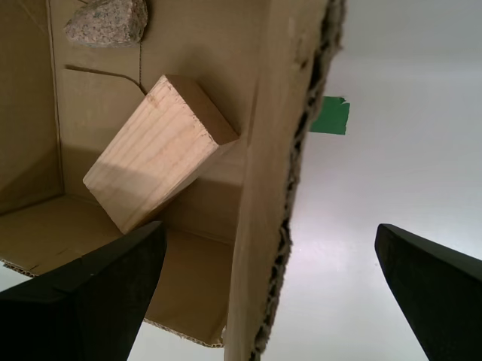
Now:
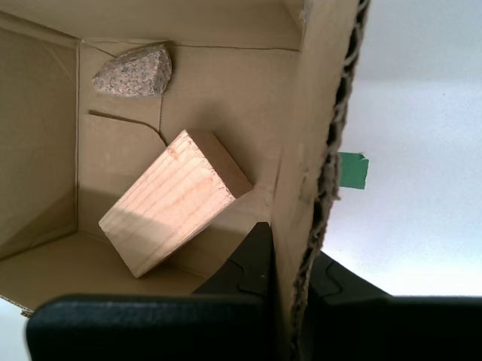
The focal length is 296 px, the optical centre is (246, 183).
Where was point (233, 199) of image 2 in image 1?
[216, 146]
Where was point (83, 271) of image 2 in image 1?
[71, 229]
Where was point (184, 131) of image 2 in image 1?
[163, 77]
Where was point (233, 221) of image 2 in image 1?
[222, 175]
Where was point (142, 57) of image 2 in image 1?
[114, 0]
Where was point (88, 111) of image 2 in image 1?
[64, 66]
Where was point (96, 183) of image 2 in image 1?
[79, 143]
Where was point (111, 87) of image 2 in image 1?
[85, 35]
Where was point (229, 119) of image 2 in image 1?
[210, 66]
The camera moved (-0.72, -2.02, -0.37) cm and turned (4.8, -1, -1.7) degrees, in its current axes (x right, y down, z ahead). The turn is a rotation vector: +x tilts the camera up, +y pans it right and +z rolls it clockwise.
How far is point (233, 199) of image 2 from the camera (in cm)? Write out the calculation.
Match in image 1: (216, 146)
Lens distortion: small
Without the rotation = (216, 146) rotated by (-4.8, 1, 1.7) degrees = (222, 170)
Disparity in y = 170 - 199 = -29 px
Pixels from centre = 170 - 183 = -13 px
Depth = (focal length * move down - pixels from centre * move ahead) / disparity = (296 * (-2.02) - (-13) * (-0.37)) / (-29) = (-597.92 - 4.81) / (-29) = -602.73 / (-29) = 20.8 cm
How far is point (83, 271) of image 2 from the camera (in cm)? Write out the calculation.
Match in image 1: (71, 229)
Lens distortion: small
Without the rotation = (71, 229) rotated by (-4.8, 1, 1.7) degrees = (74, 249)
Disparity in y = 249 - 271 = -22 px
Pixels from centre = 249 - 183 = 66 px
Depth = (focal length * move down - pixels from centre * move ahead) / disparity = (296 * (-2.02) - 66 * (-0.37)) / (-22) = (-597.92 - (-24.42)) / (-22) = -573.5 / (-22) = 26.1 cm
